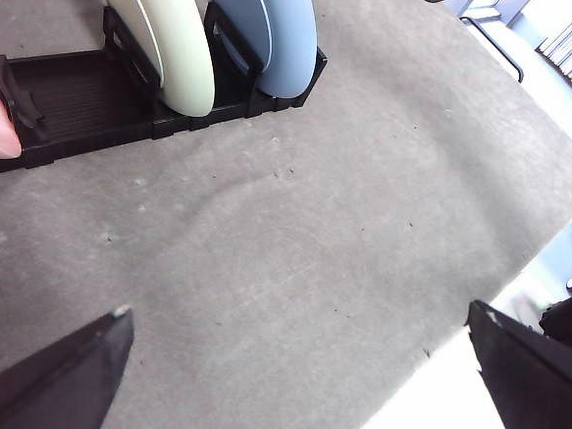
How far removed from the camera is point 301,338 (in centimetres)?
41.3

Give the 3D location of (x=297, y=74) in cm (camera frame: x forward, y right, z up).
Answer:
(47.3, 1.3, 15.0)

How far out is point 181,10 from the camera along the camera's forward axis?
0.339 metres

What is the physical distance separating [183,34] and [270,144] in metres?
0.202

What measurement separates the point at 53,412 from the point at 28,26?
52.2 centimetres

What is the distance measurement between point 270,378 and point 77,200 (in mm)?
232

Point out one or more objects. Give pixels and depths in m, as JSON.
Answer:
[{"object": "rack", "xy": [88, 91], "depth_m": 0.467}]

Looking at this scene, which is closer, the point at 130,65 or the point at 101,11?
the point at 130,65

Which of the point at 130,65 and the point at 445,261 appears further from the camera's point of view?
the point at 445,261

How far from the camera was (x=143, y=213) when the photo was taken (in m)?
0.423

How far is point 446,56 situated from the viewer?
2.740 ft

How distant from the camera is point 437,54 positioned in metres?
0.824

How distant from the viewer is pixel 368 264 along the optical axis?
0.491 m

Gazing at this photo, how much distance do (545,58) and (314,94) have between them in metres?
3.318

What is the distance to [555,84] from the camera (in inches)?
119.60

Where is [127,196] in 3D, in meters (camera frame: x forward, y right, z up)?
(0.427, -0.150, 0.017)

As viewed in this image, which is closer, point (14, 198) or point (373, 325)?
point (14, 198)

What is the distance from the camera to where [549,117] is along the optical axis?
872 mm
